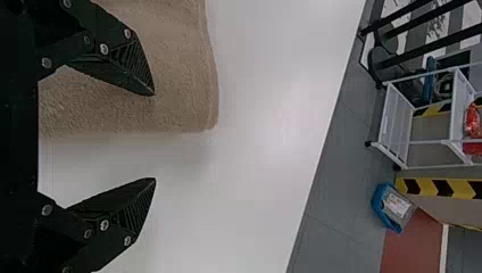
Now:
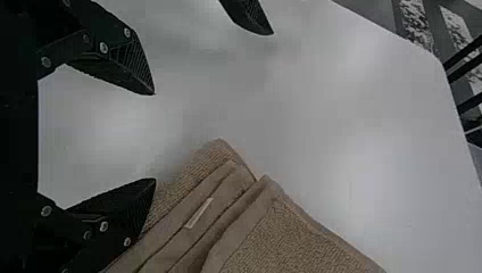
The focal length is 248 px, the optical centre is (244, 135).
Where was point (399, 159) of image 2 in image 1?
[271, 46]
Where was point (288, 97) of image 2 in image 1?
out of view
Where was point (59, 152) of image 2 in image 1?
out of view
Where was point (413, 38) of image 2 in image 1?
out of view
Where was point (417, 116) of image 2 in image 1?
[314, 14]
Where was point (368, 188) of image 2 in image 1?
[222, 59]
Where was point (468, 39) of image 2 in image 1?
out of view
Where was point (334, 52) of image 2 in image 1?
out of view
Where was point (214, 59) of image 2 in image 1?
out of view
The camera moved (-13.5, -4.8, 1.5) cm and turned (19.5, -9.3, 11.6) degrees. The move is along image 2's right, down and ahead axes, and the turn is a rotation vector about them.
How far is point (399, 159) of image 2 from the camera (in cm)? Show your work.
Same point in image 1: (271, 46)
Lens distortion: small
Corrected for the turn = (271, 46) rotated by (-19.5, 9.3, -11.6) degrees = (300, 125)
Parallax in x = 300 - 399 = -99 px
Pixels from centre = 300 - 244 = 56 px
Depth = (focal length * move right - pixels from centre * move ahead) / parallax = (248 * (-13.5) - 56 * 1.5) / (-99) = (-3348 - 84) / (-99) = -3432 / (-99) = 34.7 cm
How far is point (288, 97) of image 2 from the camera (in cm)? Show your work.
Same point in image 1: out of view, so can't triangulate
Depth by eye ~ 33.4 cm
